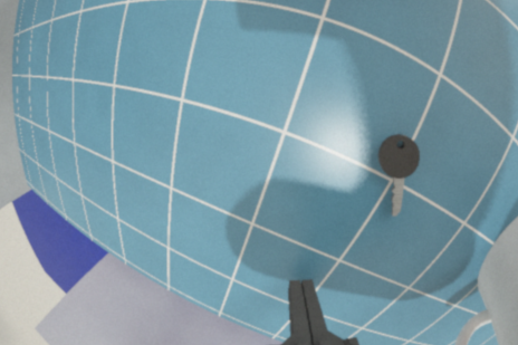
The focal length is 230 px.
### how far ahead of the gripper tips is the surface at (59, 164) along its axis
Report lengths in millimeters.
78

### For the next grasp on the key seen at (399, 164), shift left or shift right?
right

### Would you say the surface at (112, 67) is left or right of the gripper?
left

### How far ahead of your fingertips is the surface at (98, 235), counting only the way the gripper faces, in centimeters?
7

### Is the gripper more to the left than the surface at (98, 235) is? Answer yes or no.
No

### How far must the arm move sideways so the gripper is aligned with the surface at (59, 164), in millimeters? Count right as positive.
-238

